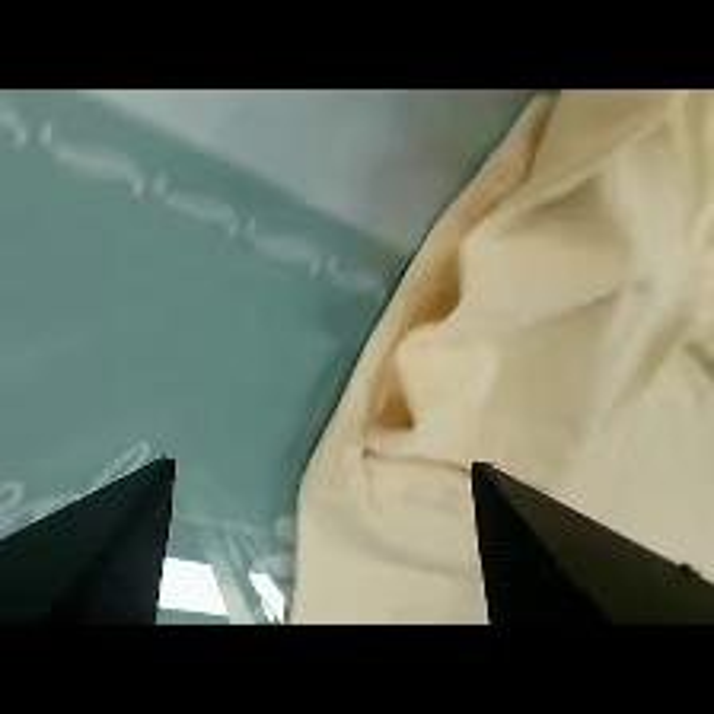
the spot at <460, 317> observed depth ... 32.9 centimetres
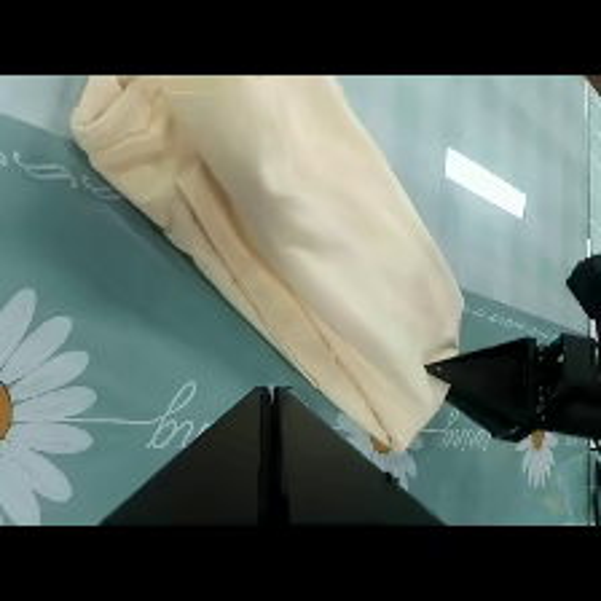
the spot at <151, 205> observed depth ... 34.1 centimetres
